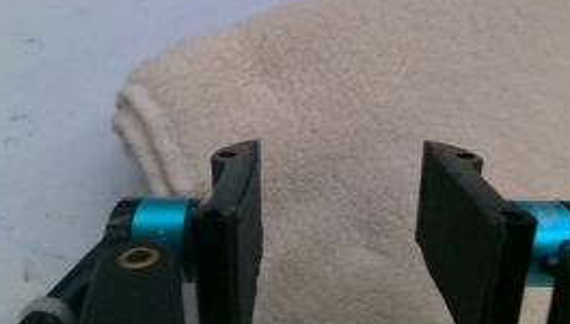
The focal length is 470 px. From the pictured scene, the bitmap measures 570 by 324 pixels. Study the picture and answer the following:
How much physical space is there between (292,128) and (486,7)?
0.300ft

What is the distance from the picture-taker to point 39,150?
14.6 cm

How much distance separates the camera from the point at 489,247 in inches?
2.78

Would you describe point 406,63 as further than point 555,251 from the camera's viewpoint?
Yes

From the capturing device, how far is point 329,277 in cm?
11.5

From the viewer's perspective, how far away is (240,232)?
74mm

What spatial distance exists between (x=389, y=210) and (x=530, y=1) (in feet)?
0.363

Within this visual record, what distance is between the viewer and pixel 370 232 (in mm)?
117

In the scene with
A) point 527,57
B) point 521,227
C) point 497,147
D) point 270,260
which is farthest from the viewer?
point 527,57

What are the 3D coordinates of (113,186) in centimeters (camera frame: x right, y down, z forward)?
(-5.1, 0.7, 14.1)

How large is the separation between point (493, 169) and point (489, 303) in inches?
2.76

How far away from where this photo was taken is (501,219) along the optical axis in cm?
6.9

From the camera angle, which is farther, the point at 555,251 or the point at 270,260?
the point at 270,260

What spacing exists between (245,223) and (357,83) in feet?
0.260

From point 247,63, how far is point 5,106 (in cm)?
8.2

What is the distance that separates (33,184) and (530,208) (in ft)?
0.428

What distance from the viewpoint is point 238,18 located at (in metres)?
0.189

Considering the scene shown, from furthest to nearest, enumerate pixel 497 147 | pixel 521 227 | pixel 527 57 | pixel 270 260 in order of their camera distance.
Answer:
pixel 527 57, pixel 497 147, pixel 270 260, pixel 521 227

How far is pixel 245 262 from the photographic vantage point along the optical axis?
0.077m

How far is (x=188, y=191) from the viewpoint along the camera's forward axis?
106mm

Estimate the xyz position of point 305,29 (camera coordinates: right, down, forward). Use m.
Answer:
(0.007, -0.042, 0.147)

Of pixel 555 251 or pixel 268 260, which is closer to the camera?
pixel 555 251

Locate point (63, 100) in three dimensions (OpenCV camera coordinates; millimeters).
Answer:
(-74, -21, 157)
